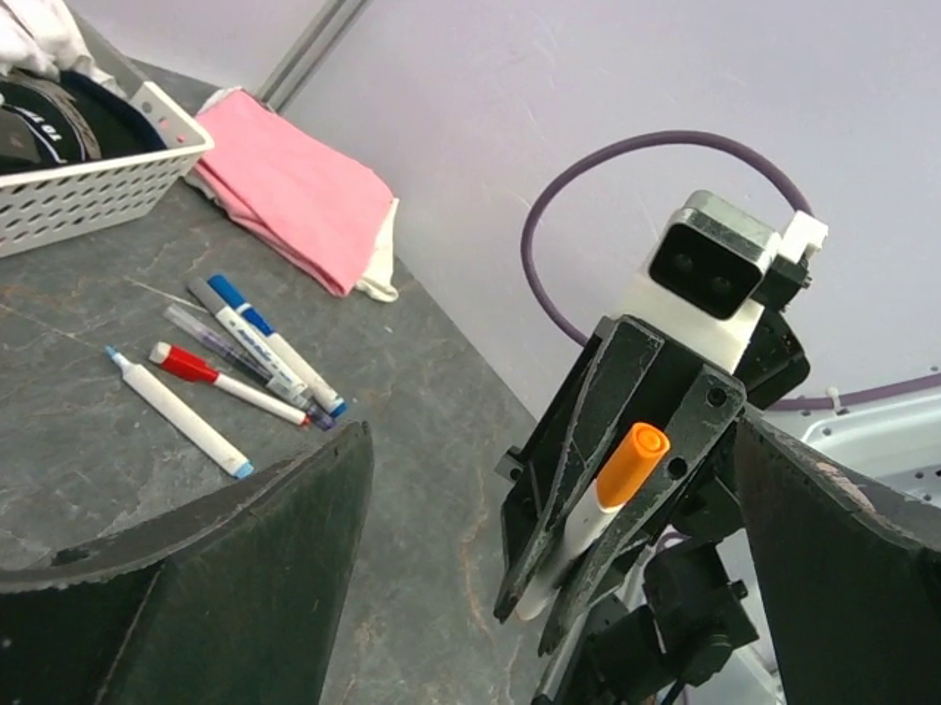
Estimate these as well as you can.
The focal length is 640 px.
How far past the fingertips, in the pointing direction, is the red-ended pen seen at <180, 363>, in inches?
6.9 inches

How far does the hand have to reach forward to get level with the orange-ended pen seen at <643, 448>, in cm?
1.5 centimeters

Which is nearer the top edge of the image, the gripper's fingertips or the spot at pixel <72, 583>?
the gripper's fingertips

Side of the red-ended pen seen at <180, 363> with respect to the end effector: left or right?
left

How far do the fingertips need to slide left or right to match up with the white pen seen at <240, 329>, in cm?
left 23.5 centimeters

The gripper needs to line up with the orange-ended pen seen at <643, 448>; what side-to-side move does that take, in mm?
right 26 millimeters

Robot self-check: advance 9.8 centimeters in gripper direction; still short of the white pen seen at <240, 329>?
yep

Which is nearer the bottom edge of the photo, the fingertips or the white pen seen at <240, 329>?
the fingertips

